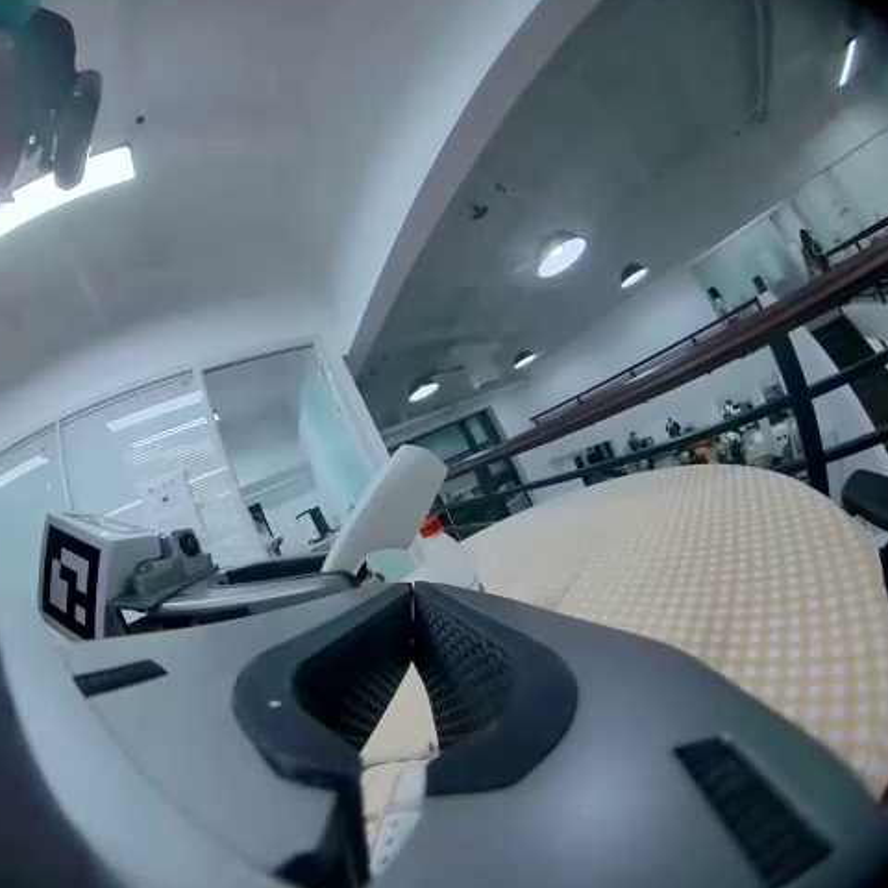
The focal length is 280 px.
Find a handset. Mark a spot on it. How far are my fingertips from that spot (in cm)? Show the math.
Where the fingertips would meet: pixel (395, 578), depth ≈ 10.7 cm
Handset: pixel (389, 504), depth ≈ 13.7 cm
Ahead = object depth - fingertip depth = 13.7 - 10.7 = 3.0 cm
Right of the fingertips ≈ -0.4 cm
Down from the fingertips ≈ -2.5 cm
Straight-line distance = √(ahead² + right² + down²) = √(3.0² + (-0.4)² + (-2.5)²) = 3.9 cm
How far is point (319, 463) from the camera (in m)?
2.626
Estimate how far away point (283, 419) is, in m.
2.255
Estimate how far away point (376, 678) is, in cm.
8.3
